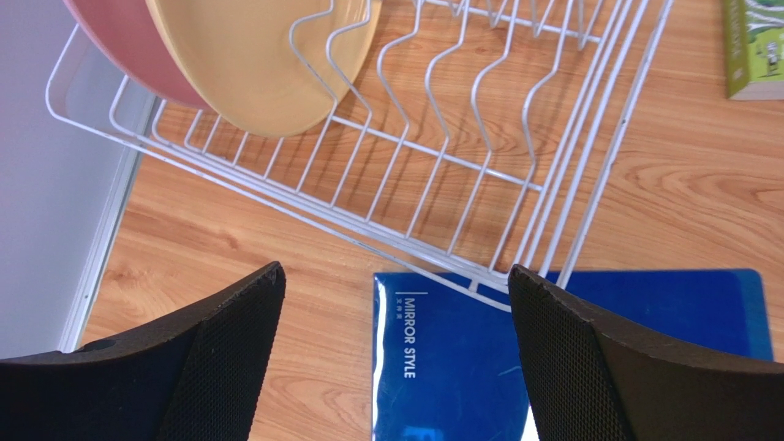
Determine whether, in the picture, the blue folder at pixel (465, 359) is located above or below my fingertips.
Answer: below
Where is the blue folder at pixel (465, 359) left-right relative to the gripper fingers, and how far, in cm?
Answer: right by 4.6
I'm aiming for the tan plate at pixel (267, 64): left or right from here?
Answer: left
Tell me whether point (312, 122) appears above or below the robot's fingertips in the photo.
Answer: above
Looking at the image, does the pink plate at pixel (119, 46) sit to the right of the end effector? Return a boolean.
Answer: false
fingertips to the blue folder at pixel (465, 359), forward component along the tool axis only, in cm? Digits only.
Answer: 1.9
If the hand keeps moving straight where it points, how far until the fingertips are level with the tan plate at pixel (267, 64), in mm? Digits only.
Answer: 156
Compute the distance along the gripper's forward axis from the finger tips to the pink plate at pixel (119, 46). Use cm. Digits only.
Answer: 11.2
